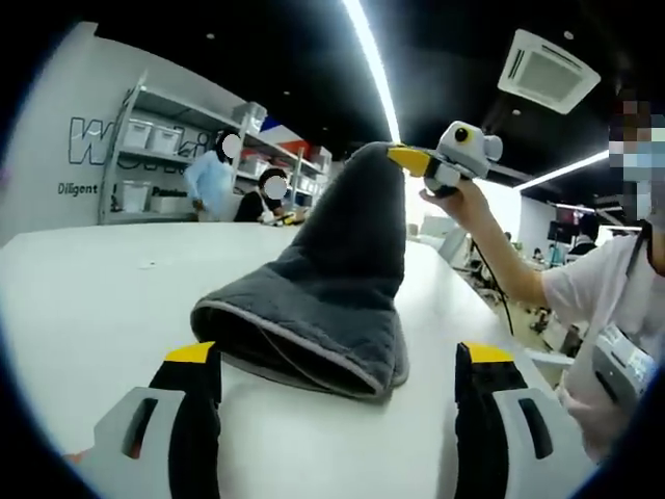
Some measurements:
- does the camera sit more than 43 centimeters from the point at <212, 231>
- yep
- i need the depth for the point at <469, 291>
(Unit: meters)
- approximately 0.468 meters
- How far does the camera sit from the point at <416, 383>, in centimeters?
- approximately 15.2 centimeters
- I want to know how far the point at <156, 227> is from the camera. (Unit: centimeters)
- approximately 65.3 centimeters
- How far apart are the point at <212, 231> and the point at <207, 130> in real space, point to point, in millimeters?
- approximately 2544 millimeters
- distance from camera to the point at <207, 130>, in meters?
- approximately 2.313 meters
